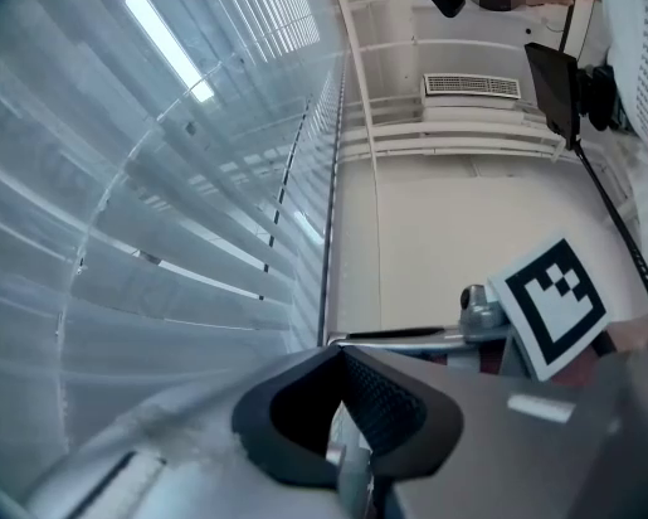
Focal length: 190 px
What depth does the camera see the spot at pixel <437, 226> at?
140.2 cm.
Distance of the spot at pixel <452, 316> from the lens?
121.0 cm.
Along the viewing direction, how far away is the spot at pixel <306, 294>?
17.0 cm.
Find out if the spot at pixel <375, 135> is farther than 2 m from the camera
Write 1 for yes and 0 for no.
0
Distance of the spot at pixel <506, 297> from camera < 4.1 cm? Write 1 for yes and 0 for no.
0
